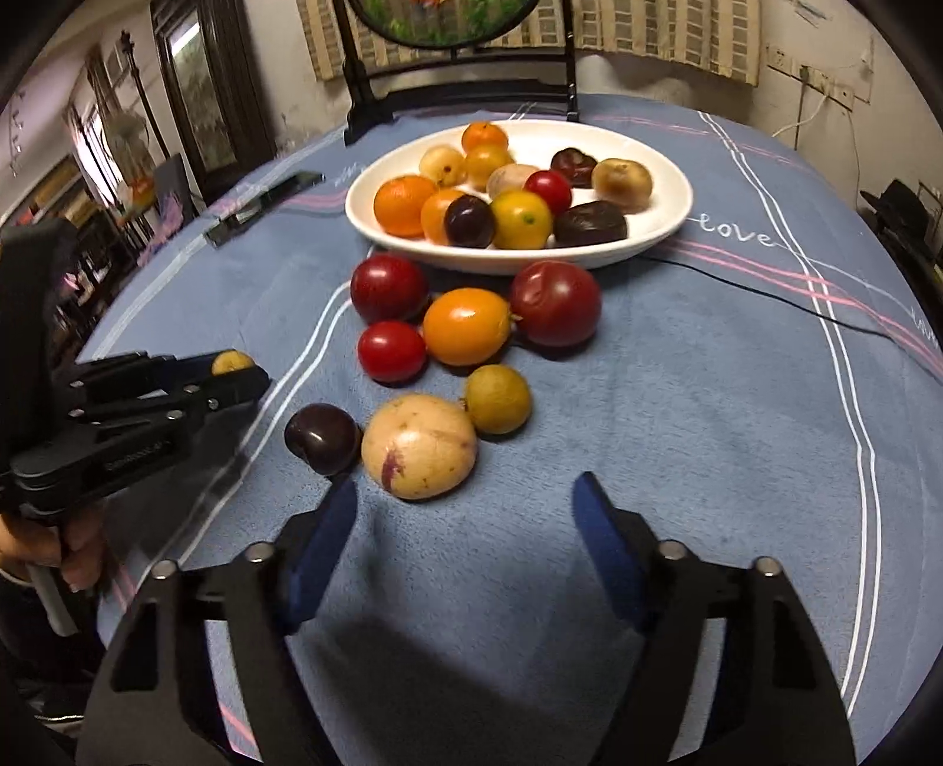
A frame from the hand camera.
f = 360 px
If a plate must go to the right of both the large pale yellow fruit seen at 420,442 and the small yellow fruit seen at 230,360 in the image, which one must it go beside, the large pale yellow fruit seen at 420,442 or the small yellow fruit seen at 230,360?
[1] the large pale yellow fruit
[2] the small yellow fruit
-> 1
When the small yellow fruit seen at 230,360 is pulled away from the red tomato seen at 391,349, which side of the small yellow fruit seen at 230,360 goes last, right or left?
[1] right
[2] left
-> 1
